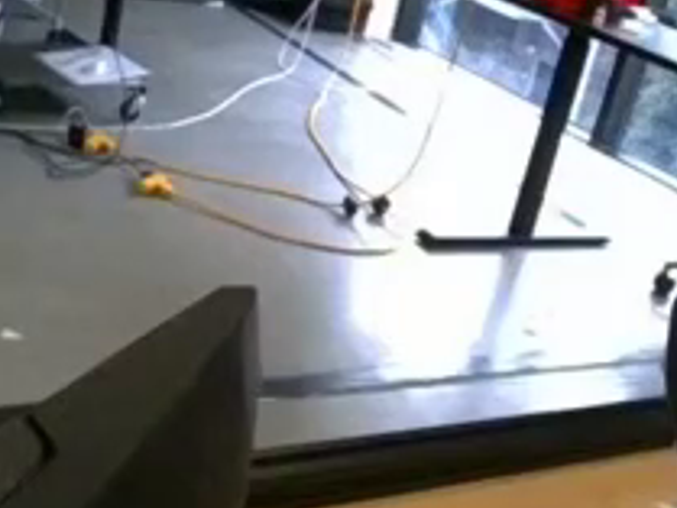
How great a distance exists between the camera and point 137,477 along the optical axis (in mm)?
72

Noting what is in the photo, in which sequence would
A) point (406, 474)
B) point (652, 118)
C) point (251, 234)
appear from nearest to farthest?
point (406, 474)
point (251, 234)
point (652, 118)

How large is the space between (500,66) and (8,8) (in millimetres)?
2149

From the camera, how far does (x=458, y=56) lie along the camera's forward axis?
4.84m

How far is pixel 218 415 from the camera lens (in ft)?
0.29

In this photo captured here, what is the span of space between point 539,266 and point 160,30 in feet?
6.99

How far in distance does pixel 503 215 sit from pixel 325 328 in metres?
1.14

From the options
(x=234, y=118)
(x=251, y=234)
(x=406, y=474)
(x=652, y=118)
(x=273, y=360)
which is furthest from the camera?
(x=652, y=118)

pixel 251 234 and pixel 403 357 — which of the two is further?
pixel 251 234

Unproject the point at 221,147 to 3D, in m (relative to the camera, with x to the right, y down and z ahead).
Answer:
(-0.370, -0.345, 3.343)

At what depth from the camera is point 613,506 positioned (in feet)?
1.67

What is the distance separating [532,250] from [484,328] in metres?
0.65

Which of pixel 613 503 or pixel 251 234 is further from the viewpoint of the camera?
pixel 251 234

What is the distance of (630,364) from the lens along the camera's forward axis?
8.678 ft

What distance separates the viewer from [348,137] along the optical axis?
376.7cm

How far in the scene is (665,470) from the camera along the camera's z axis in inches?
21.77

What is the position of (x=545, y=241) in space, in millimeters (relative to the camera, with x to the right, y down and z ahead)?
(648, -45, 3274)

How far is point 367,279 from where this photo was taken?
2.73 meters

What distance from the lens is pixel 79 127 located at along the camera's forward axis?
301.2cm

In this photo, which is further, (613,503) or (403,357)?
(403,357)

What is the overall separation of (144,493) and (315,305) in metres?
2.46

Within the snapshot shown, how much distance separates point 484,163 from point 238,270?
1.53m

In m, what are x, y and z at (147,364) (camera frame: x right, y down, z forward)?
(-0.015, 0.009, 0.087)
